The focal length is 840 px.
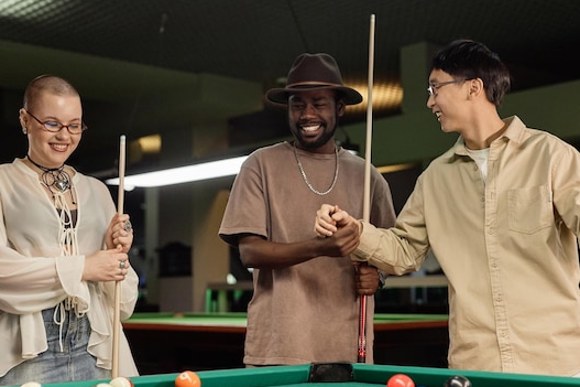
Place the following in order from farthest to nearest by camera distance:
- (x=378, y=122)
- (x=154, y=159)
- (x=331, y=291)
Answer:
(x=154, y=159) > (x=378, y=122) > (x=331, y=291)

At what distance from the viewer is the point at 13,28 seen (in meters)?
7.03

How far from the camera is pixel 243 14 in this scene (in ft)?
21.9

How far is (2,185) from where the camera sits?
229cm

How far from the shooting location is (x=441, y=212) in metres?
2.60

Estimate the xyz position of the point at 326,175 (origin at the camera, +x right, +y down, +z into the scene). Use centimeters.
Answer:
(12, -6, 288)

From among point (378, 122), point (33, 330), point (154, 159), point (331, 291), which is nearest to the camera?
point (33, 330)

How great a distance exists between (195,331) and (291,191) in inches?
85.1

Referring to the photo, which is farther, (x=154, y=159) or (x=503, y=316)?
(x=154, y=159)

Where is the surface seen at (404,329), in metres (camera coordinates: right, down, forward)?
(0.62, 0.74, 4.57)

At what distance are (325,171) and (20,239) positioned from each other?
1.07m

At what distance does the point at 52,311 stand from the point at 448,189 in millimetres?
1230

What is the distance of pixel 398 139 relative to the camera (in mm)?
7969

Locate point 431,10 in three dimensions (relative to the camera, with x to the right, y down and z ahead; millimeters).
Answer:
(1106, -1423, 6571)

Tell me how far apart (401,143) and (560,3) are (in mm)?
2111

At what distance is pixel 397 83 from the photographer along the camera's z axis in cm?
904

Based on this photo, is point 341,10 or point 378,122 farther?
point 378,122

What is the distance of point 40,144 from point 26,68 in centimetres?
604

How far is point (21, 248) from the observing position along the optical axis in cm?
229

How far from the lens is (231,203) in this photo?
9.30 ft

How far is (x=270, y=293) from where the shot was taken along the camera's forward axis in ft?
9.00

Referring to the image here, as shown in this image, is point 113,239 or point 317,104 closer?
point 113,239

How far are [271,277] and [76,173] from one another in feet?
2.33
